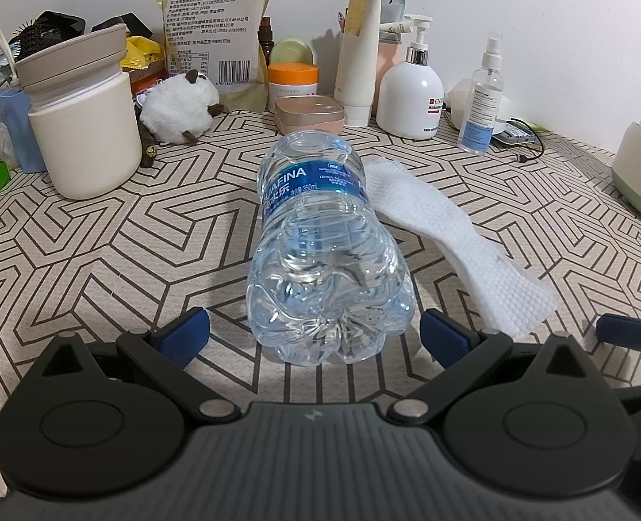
Input: point (543, 255) or point (233, 300) nearer to camera
Tell me briefly.
Output: Going with point (233, 300).
Input: What is the distance between the camera and point (269, 27) in metres? Tell me briefly.
Output: Estimated at 0.376 m.
Input: Point (377, 105) — depth in metres? Tell me briefly.
Output: Somewhere near 0.346 m.
